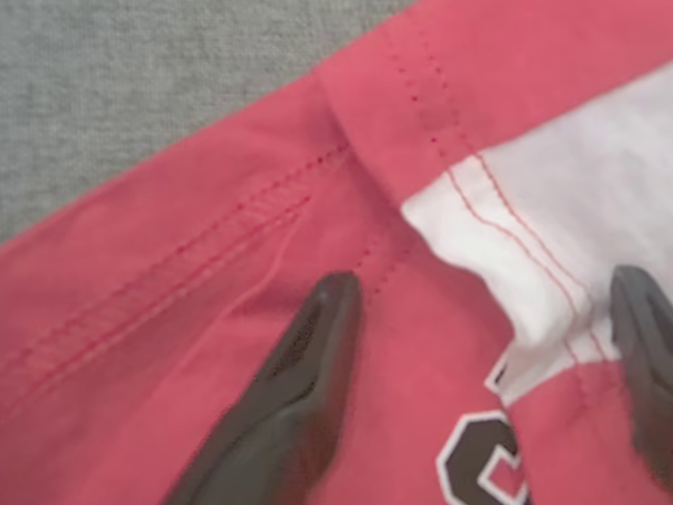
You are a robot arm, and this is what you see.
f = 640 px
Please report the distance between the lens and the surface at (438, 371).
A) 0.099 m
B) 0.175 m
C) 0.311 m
A
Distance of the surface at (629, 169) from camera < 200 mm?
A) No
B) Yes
B
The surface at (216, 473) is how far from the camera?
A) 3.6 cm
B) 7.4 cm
B
